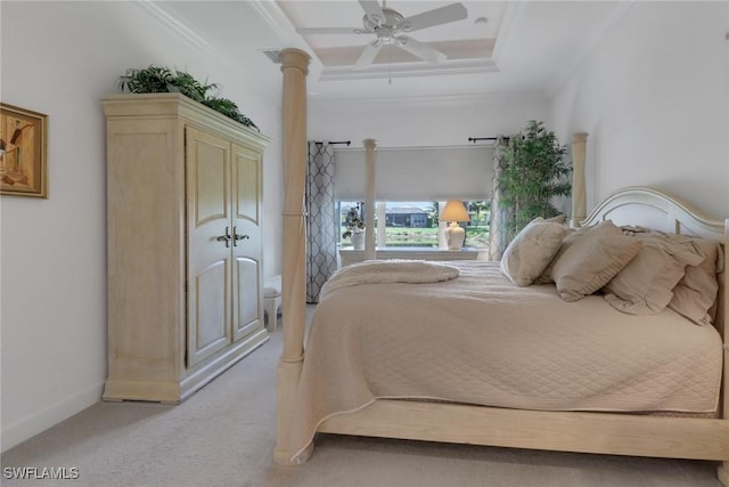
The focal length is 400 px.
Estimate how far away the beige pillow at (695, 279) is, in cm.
170.9
